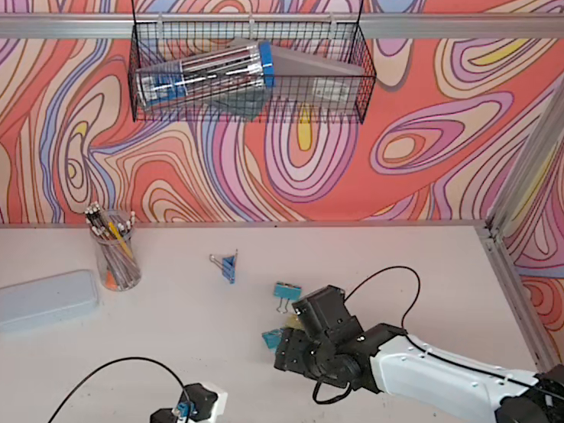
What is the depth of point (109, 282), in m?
1.106
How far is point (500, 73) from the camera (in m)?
1.005
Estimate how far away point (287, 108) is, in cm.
106.7
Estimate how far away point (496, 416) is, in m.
0.491
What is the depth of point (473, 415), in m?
0.547
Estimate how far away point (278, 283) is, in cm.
111.3
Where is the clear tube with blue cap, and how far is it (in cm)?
(247, 67), 79.6 cm
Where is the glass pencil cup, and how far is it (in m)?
(118, 254), 1.054 m
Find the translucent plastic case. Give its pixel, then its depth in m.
(43, 300), 1.086 m
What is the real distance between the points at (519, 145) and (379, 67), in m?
0.364
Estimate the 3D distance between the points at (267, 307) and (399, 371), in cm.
48.5
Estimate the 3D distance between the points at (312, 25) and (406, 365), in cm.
57.5
